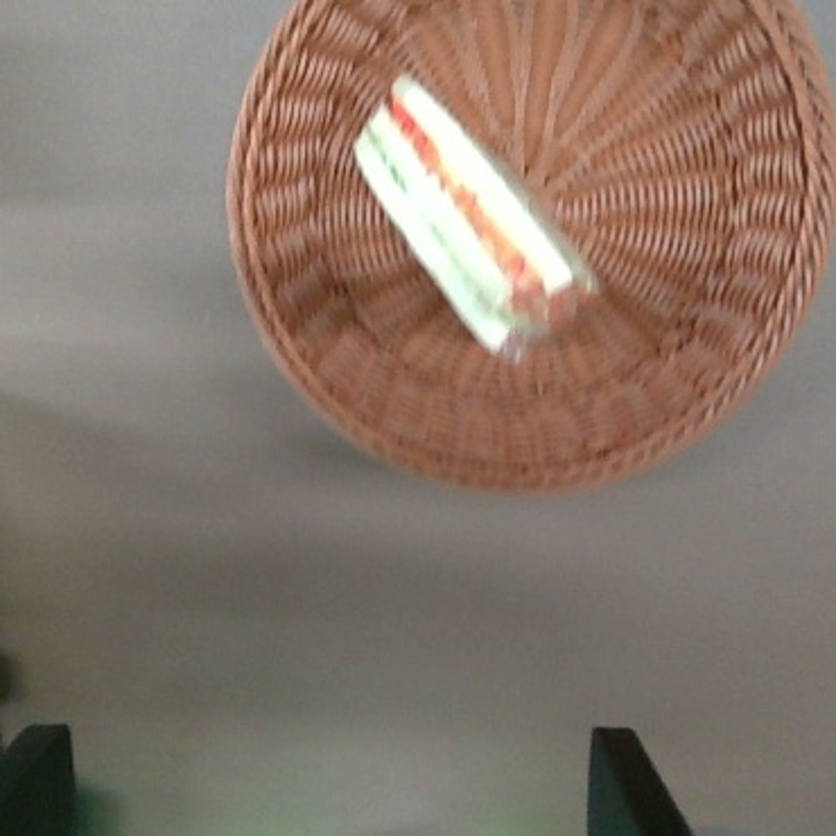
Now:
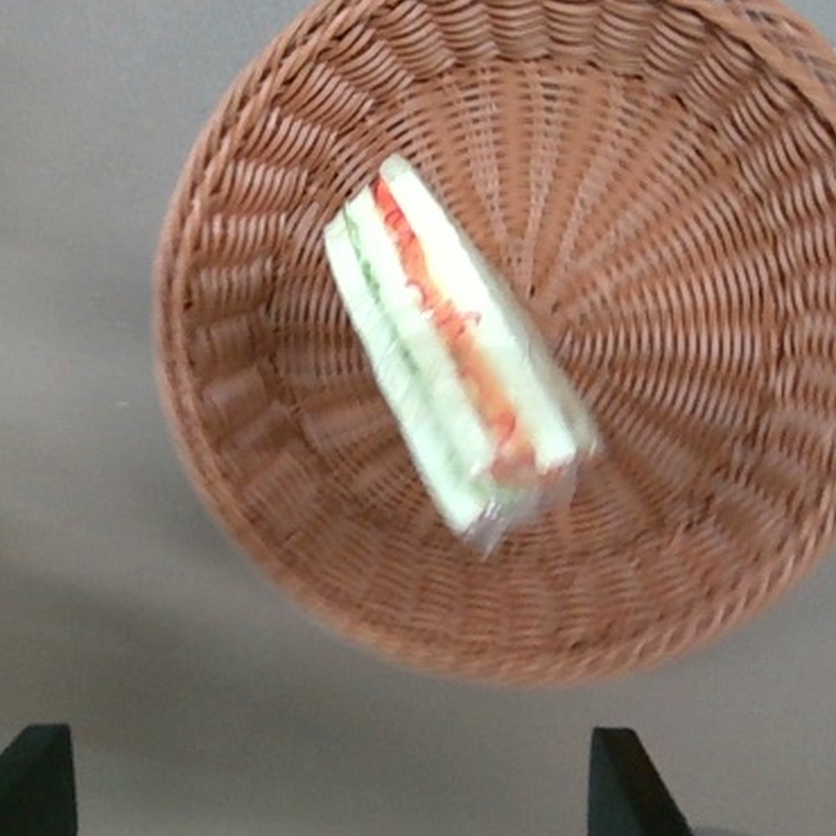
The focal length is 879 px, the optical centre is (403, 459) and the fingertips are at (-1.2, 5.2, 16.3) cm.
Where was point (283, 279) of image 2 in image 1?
[324, 192]
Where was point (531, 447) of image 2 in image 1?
[539, 279]
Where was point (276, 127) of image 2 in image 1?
[306, 67]
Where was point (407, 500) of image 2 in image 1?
[448, 360]
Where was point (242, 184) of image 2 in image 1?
[285, 117]
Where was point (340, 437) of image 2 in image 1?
[387, 316]
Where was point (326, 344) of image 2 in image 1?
[366, 241]
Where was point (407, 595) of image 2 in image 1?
[459, 435]
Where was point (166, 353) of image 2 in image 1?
[244, 263]
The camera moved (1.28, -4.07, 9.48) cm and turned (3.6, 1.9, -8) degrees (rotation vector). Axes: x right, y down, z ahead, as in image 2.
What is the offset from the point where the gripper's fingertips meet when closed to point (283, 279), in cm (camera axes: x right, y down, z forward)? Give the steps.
In image 1: (324, 192)
Lens distortion: small
Without the rotation = (324, 192) rotated by (-3.6, -1.9, 8) degrees = (330, 240)
Disparity in x = 330 − 283 = 47 px
Pixels from centre = 330 − 403 = -73 px
Depth = (focal length × move right − pixels from centre × move ahead) ÷ disparity = (879 × 1.28 − (-73) × 9.48) ÷ 47 = (1125.12 − (-692.04)) ÷ 47 = 1817.16 ÷ 47 = 38.7 cm
Right of the camera = (x − centre x) × depth ÷ focal length = (283 − 403) × 38.7 ÷ 879 = -5.3 cm
Down from the camera = (y − centre y) × depth ÷ focal length = (279 − 459) × 38.7 ÷ 879 = -7.9 cm
From the fingertips = (right, down, depth) − fingertips = (-5.3, -7.9, 38.7) − (-1.2, 5.2, 16.3) = (-4.1, -13.1, 22.4) cm
Between the fingers? no
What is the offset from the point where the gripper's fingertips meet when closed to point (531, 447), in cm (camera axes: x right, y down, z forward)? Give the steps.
In image 1: (539, 279)
Lens distortion: small
Without the rotation = (539, 279) rotated by (-3.6, -1.9, 8) degrees = (528, 355)
Disparity in y = 355 − 447 = -92 px
Pixels from centre = 355 − 459 = -104 px
Depth = (focal length × move down − pixels from centre × move ahead) ÷ disparity = (879 × (-4.07) − (-104) × 9.48) ÷ (-92) = (-3577.53 − (-985.92)) ÷ (-92) = -2591.61 ÷ (-92) = 28.2 cm
Right of the camera = (x − centre x) × depth ÷ focal length = (531 − 403) × 28.2 ÷ 879 = 4.1 cm
Down from the camera = (y − centre y) × depth ÷ focal length = (447 − 459) × 28.2 ÷ 879 = -0.4 cm
From the fingertips = (right, down, depth) − fingertips = (4.1, -0.4, 28.2) − (-1.2, 5.2, 16.3) = (5.3, -5.6, 11.9) cm
Between the fingers? no
